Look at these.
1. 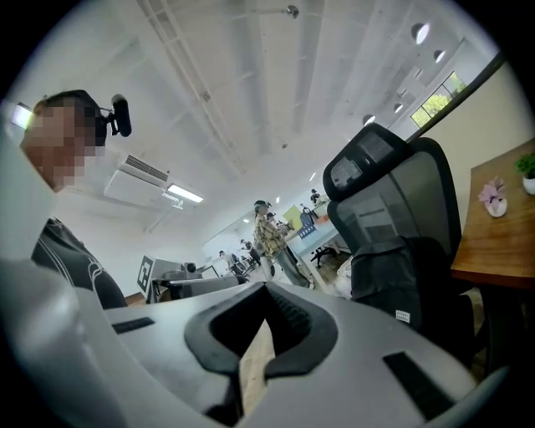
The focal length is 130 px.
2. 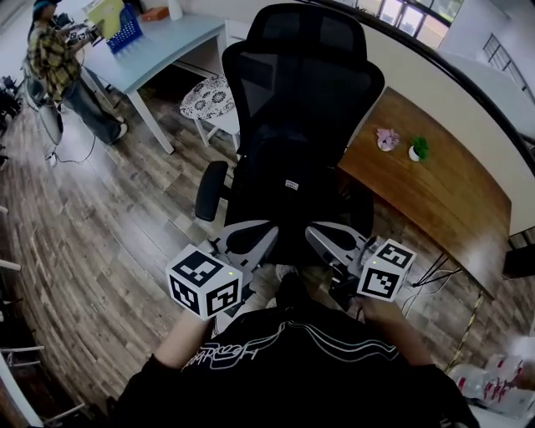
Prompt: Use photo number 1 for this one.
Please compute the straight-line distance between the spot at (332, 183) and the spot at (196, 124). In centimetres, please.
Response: 258 cm.

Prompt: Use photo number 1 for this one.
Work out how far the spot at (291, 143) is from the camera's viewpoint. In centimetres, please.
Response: 391 cm.

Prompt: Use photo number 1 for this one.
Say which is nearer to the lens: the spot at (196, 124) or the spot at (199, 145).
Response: The spot at (196, 124).

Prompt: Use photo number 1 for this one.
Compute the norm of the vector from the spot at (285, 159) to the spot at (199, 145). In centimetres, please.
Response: 271 cm.

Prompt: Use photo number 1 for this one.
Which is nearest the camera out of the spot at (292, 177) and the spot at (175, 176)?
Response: The spot at (175, 176).

